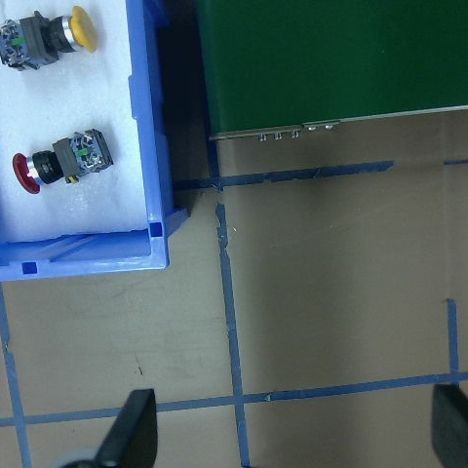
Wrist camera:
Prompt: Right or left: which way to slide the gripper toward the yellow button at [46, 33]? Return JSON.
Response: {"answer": "left"}

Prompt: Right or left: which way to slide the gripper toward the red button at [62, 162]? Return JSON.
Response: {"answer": "left"}

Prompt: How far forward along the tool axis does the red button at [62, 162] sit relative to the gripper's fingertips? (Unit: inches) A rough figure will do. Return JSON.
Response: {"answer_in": 10}

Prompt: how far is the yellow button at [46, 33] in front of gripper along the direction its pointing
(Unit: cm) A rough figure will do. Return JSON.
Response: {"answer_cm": 25}

